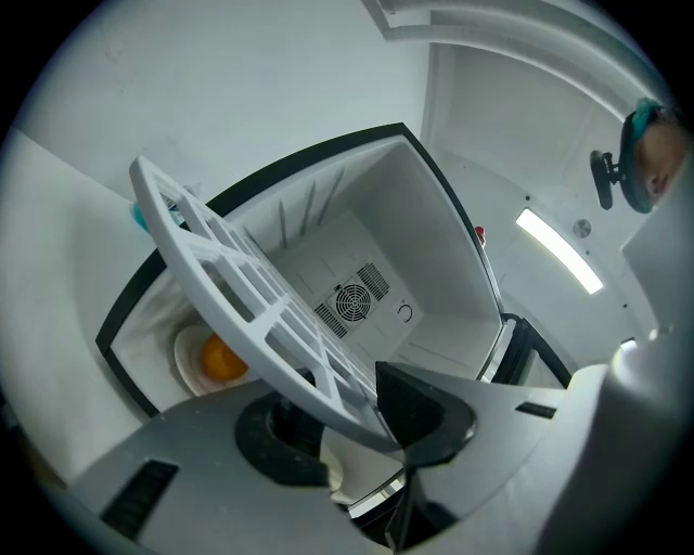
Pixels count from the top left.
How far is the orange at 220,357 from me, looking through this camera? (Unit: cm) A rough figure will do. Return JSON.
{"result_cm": 15}
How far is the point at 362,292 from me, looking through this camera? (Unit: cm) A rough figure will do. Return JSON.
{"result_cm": 36}
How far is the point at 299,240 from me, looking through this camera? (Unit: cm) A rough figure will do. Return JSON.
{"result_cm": 31}
